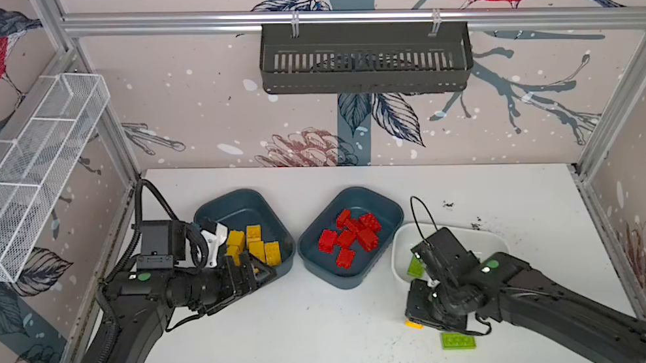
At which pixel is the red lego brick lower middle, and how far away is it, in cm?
(367, 220), 111.2 cm
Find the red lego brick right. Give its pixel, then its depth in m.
(368, 236), 1.078 m
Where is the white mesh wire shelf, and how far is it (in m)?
(25, 174), 0.810 m
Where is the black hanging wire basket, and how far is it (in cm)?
(295, 58), 97.4 cm
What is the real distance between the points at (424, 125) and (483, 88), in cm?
16.7
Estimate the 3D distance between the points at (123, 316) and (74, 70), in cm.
68.7
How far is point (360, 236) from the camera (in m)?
1.084
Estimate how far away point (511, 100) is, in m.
1.153
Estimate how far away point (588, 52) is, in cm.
104.8
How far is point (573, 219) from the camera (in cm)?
114.9
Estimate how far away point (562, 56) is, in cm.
106.0
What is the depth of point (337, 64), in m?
1.090
